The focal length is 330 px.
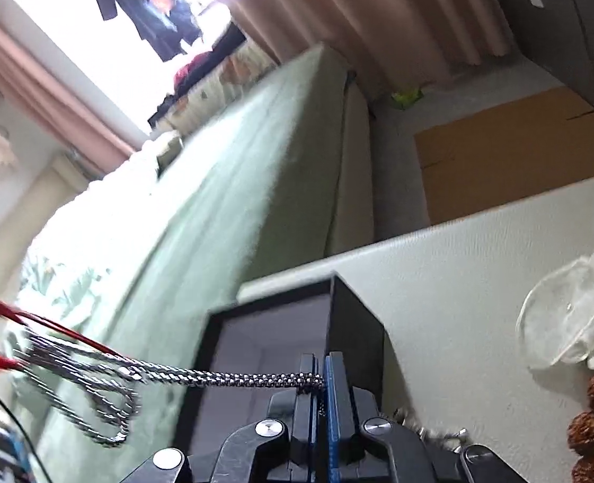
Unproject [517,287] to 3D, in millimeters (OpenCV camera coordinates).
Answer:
(122, 22, 150)

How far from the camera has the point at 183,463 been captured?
5.9 centimetres

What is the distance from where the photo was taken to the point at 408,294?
0.649 ft

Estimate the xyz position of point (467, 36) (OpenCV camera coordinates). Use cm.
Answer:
(69.8, -91.2, 106.1)

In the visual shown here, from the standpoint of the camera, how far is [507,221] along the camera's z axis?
180 millimetres

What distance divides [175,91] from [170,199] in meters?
1.208

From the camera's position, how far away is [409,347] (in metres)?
0.172

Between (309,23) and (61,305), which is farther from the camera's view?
(309,23)

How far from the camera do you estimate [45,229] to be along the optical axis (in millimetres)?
1110

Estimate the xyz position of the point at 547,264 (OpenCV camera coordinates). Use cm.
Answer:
(14.0, 0.8, 14.4)

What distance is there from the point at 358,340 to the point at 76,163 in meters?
2.587

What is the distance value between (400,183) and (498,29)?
0.915 meters

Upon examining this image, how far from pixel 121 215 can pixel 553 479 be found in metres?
1.385

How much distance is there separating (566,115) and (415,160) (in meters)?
0.574

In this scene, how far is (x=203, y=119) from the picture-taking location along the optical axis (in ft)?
5.629

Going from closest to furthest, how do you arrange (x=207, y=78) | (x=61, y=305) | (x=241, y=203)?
1. (x=241, y=203)
2. (x=61, y=305)
3. (x=207, y=78)

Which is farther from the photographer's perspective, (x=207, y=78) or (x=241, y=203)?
(x=207, y=78)

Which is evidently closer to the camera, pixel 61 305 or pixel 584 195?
pixel 584 195

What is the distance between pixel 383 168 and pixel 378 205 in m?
0.203

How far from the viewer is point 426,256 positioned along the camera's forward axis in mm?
207

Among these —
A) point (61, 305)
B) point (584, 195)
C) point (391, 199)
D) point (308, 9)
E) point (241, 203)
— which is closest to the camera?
point (584, 195)

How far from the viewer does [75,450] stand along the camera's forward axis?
34.1 cm

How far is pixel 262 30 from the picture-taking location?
4.216ft
